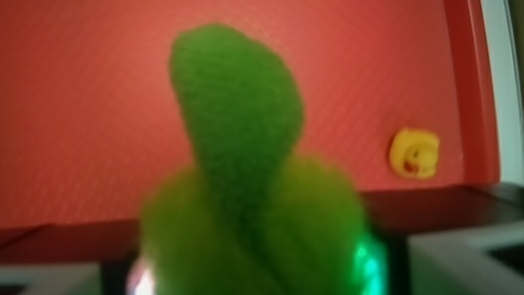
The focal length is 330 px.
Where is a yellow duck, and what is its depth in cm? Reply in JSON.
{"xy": [413, 155], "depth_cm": 20.8}
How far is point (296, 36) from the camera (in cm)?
20.9
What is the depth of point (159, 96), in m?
0.20
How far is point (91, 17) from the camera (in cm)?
19.7
